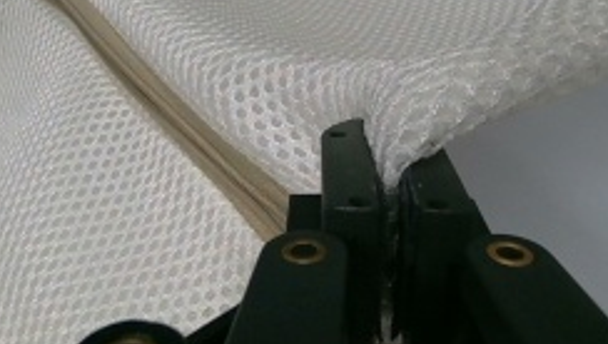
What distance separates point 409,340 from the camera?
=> Estimated at 0.084 m.
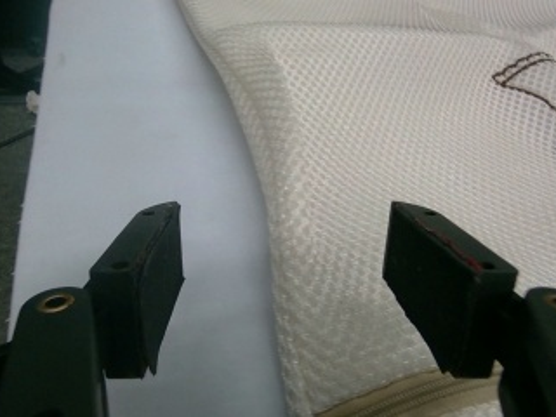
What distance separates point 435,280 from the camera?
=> Estimated at 0.081 m.
